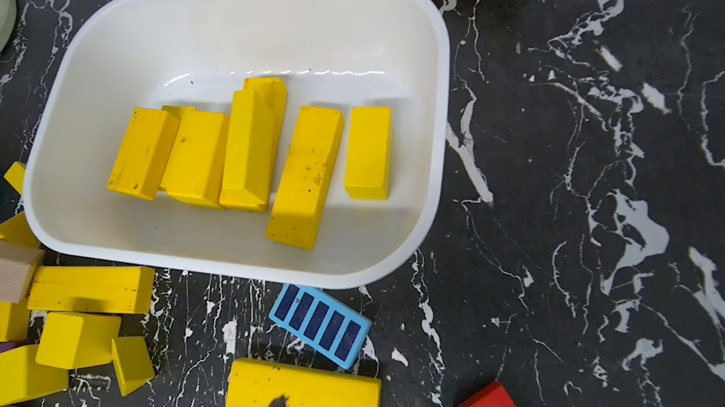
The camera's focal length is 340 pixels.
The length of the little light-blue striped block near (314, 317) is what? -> 5.8 centimetres
